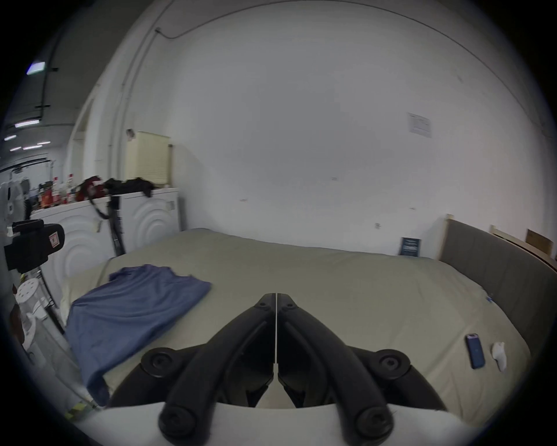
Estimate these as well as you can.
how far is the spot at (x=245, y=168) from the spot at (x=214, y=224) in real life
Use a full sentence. The Euclidean distance from the spot at (x=214, y=224) to the spot at (x=245, y=168) measures 0.538 m.
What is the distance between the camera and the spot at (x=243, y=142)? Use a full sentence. Looking through the camera, the spot at (x=243, y=142) is about 1.129 m away.
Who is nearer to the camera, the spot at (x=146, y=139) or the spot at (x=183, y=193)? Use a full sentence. Of the spot at (x=146, y=139) and the spot at (x=183, y=193), nearest the camera position is the spot at (x=146, y=139).
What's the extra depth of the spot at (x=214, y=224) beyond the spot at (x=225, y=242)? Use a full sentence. Taking the spot at (x=225, y=242) as the reference, the spot at (x=214, y=224) is farther away by 0.295 m.
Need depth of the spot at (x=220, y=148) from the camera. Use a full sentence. The estimated depth of the spot at (x=220, y=148) from the camera is 1.183 m.
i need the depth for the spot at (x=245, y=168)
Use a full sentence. In camera coordinates, the spot at (x=245, y=168) has a depth of 1.167 m.
